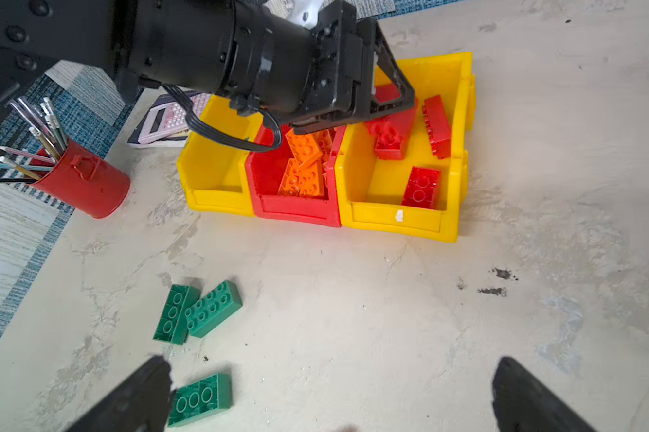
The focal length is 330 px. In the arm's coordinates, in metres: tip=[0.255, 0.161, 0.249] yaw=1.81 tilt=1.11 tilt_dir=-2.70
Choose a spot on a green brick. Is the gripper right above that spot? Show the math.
Green brick: at (218, 304)
Where the gripper would land: (436, 417)
Error right in the image ≈ -0.226 m
Error up in the image ≈ 0.111 m
Image right, in the arm's axes = (cos(yaw), sin(yaw)) = (cos(1.81), sin(1.81)) = (-0.237, 0.972)
Image up, in the arm's axes = (-sin(yaw), cos(yaw)) = (-0.972, -0.237)
Move = error right * image right + error up * image up = -0.226 * (-0.237, 0.972) + 0.111 * (-0.972, -0.237) = (-0.054, -0.246) m
Target = tip + move = (0.255, 0.161) + (-0.054, -0.246) = (0.201, -0.085) m
Distance to move = sqrt((-0.054)^2 + (-0.246)^2) = 0.252 m
Lined up (within 0.02 m)? 0.252 >= 0.02, so no
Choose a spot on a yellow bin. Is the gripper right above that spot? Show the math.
Yellow bin: at (371, 181)
Where the gripper would land: (436, 417)
Error right in the image ≈ -0.033 m
Error up in the image ≈ 0.229 m
Image right, in the arm's axes = (cos(yaw), sin(yaw)) = (cos(1.81), sin(1.81)) = (-0.237, 0.972)
Image up, in the arm's axes = (-sin(yaw), cos(yaw)) = (-0.972, -0.237)
Move = error right * image right + error up * image up = -0.033 * (-0.237, 0.972) + 0.229 * (-0.972, -0.237) = (-0.215, -0.086) m
Target = tip + move = (0.255, 0.161) + (-0.215, -0.086) = (0.040, 0.075) m
Distance to move = sqrt((-0.215)^2 + (-0.086)^2) = 0.232 m
Lined up (within 0.02 m)? 0.232 >= 0.02, so no
